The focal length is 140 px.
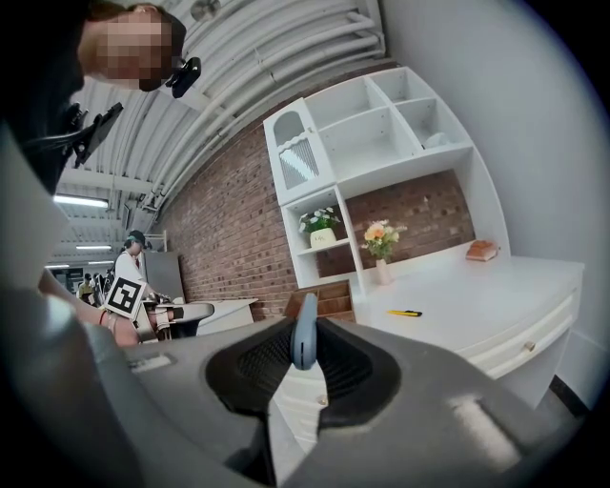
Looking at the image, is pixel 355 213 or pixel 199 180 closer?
pixel 355 213

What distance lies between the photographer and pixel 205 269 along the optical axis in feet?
4.890

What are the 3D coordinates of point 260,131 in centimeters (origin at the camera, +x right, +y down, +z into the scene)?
(-46.7, -115.0, 118.9)

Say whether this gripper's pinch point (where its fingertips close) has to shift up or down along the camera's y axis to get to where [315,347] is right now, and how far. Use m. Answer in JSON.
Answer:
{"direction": "down", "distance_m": 0.020}

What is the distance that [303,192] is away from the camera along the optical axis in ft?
2.121

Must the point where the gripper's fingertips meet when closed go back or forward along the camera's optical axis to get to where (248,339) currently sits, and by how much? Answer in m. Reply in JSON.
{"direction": "back", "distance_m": 0.042}

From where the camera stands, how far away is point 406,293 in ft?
1.472

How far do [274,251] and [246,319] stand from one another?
58.5 centimetres

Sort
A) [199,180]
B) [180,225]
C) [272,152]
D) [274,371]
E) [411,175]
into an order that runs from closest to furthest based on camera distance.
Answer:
[274,371], [411,175], [272,152], [199,180], [180,225]

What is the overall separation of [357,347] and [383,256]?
0.672m

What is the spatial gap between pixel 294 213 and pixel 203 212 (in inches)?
56.18

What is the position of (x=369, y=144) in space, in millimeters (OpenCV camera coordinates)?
(384, -620, 737)

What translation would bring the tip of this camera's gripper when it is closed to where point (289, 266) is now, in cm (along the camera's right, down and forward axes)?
(-12.4, 10.8, 94.5)

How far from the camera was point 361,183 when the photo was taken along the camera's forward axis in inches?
25.06

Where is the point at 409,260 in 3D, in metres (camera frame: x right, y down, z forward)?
(0.549, 0.085, 0.672)

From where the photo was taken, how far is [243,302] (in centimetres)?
110.4

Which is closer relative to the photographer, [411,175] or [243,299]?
[411,175]

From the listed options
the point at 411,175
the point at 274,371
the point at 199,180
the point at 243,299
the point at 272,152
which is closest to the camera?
the point at 274,371

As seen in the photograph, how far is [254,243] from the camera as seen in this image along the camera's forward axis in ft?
3.875

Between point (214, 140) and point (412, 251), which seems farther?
point (214, 140)

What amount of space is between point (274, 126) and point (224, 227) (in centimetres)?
104.6

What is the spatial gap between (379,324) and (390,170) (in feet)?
2.013

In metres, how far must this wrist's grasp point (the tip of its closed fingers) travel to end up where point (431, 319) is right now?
0.366

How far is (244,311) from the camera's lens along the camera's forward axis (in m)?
1.006

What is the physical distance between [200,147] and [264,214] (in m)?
1.318

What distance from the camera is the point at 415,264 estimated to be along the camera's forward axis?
0.644 meters

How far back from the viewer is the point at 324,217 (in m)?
0.665
